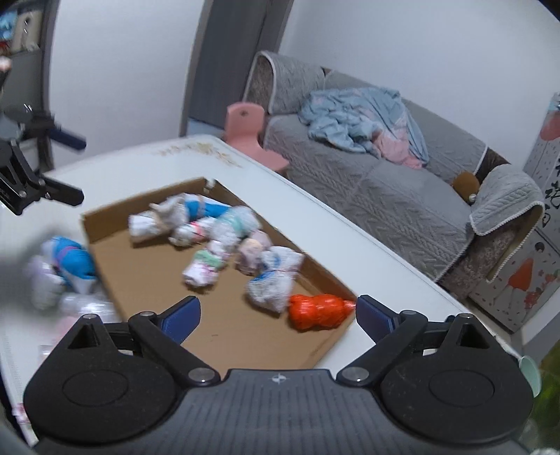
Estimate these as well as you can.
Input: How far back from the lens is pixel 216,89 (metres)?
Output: 2.022 m
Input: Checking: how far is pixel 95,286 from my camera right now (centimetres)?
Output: 24.0 cm
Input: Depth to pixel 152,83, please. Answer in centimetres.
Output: 113.7 cm
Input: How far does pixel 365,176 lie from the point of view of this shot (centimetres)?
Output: 110.0 cm
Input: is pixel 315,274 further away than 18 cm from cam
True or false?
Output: True
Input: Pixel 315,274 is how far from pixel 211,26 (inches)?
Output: 92.7 in
